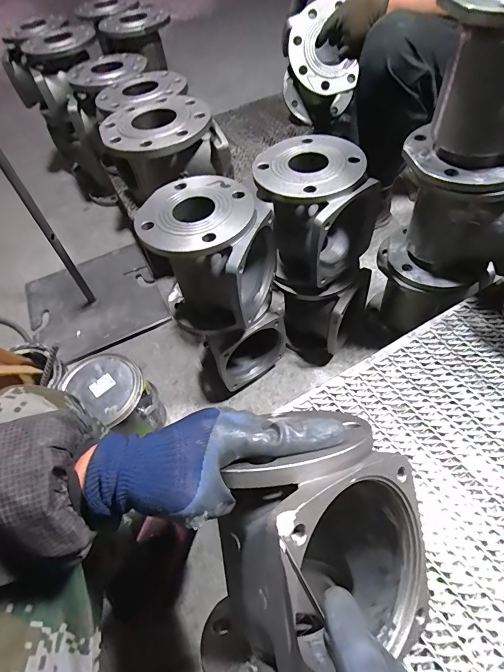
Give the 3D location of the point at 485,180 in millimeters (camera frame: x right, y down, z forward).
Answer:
(311, -207, 504)

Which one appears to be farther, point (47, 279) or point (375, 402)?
point (47, 279)

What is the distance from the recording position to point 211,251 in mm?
530

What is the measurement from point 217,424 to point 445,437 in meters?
0.396

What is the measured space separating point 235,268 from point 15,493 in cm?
36.3

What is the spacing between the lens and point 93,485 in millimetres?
257

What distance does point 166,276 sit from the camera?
1051 millimetres

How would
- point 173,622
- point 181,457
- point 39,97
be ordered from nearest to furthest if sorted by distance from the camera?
1. point 181,457
2. point 173,622
3. point 39,97

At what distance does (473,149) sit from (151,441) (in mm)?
530

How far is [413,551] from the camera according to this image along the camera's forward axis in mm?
308

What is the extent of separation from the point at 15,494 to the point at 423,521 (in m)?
0.452

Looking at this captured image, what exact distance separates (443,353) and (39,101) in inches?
49.15

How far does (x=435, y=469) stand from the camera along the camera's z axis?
506 mm

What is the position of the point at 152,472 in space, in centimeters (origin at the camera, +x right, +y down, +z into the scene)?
(-6.9, 9.4, 26.2)

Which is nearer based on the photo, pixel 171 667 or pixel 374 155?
pixel 171 667

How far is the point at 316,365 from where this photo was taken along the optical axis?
2.789 ft

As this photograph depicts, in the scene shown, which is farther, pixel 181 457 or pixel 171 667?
pixel 171 667

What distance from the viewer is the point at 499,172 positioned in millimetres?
502

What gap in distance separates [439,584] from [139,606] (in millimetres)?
459

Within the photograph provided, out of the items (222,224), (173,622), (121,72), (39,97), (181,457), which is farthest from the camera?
(39,97)

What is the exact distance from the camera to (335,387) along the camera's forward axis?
1.932 feet

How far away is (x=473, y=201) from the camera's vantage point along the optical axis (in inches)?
20.88

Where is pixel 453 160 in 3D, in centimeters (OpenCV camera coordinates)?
(28.0, -24.4, 52.5)
